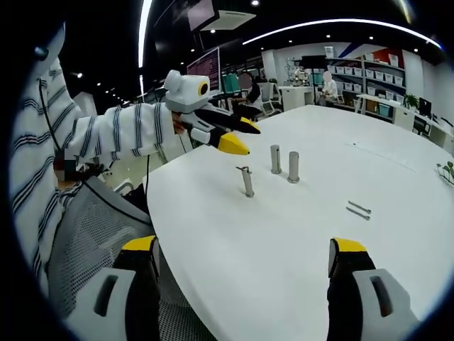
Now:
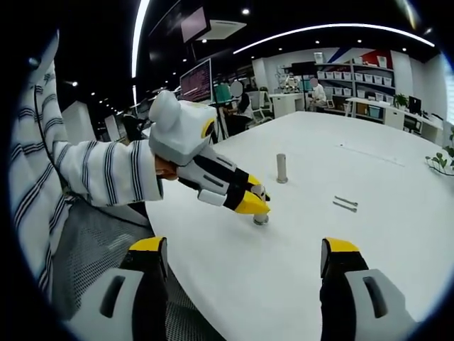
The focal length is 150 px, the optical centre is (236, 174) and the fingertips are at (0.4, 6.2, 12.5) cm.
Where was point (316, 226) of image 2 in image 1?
[327, 230]
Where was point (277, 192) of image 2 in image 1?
[287, 191]
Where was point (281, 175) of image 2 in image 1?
[292, 175]
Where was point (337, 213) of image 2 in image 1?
[350, 219]
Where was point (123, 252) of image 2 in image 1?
[119, 250]
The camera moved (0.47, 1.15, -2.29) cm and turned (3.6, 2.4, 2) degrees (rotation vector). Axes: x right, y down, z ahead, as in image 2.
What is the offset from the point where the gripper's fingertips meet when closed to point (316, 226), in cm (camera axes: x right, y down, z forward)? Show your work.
Match in image 1: (327, 230)
Lens distortion: too large to triangulate
Estimated depth ≈ 21.0 cm
Right of the camera ≈ 12.9 cm
Down from the camera ≈ 8.6 cm
From the fingertips = (right, down, depth) - fingertips = (12.9, 8.6, 21.0) - (0.4, 6.2, 12.5) = (12.5, 2.4, 8.5) cm
Between the fingers? no
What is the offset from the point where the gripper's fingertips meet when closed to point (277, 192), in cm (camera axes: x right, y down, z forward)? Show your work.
Match in image 1: (287, 191)
Lens distortion: small
With the camera's turn undone = (287, 191) rotated by (-3.6, -2.4, -2) degrees = (281, 199)
Disparity in y = 199 - 192 = 7 px, too small to triangulate
Estimated depth ≈ 30.8 cm
Right of the camera = (x - centre x) × depth / focal length = (277 - 236) × 30.8 / 150 = 8.4 cm
Down from the camera = (y - centre y) × depth / focal length = (192 - 174) × 30.8 / 150 = 3.7 cm
From the fingertips = (right, down, depth) - fingertips = (8.4, 3.7, 30.8) - (0.4, 6.2, 12.5) = (8.0, -2.5, 18.3) cm
Between the fingers? no
